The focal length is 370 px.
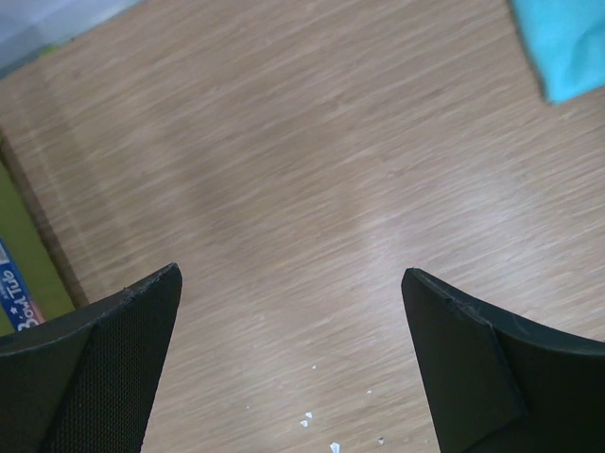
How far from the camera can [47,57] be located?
1.163 feet

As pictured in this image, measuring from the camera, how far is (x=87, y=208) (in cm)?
36.7

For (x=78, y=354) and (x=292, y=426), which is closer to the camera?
(x=78, y=354)

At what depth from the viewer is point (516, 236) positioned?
34.1 centimetres

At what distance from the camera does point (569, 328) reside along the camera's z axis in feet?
1.14

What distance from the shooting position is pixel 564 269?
34.1 centimetres

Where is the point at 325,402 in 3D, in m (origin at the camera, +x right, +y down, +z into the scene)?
(0.022, 0.175, 0.371)

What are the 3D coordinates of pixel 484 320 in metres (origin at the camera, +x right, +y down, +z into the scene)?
(0.044, 0.023, 0.091)

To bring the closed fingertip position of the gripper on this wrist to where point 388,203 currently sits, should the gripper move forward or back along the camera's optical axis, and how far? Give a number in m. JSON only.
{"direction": "forward", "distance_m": 0.197}

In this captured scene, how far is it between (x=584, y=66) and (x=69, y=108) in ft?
1.53

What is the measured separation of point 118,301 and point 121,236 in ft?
0.97

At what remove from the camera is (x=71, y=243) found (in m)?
0.37

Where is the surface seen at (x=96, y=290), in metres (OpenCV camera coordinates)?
(-0.211, 0.063, 0.376)

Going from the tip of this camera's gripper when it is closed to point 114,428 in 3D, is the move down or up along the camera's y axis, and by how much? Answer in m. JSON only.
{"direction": "down", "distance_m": 0.034}

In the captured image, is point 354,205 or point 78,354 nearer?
point 78,354

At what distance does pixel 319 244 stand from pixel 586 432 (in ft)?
0.97

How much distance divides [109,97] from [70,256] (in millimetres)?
163

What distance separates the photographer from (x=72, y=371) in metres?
0.08

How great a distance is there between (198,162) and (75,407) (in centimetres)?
29.9

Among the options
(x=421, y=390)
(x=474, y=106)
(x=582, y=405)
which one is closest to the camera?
(x=582, y=405)

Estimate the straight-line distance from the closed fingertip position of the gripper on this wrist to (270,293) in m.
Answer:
0.22

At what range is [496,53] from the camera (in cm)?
32.6

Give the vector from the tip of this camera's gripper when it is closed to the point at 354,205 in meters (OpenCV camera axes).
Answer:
(0.051, -0.040, 0.200)

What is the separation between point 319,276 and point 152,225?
0.17 meters

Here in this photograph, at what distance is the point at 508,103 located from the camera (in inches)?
12.99

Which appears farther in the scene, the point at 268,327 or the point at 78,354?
the point at 268,327

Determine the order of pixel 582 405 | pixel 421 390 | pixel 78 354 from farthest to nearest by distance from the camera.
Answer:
pixel 421 390
pixel 78 354
pixel 582 405
